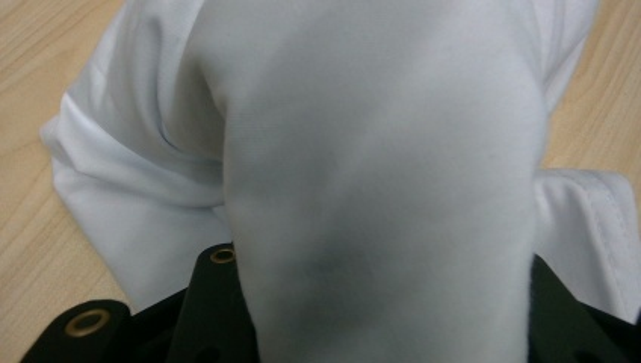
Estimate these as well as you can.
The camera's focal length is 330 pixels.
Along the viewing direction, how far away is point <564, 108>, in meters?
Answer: 0.148 m
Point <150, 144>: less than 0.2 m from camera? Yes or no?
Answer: Yes
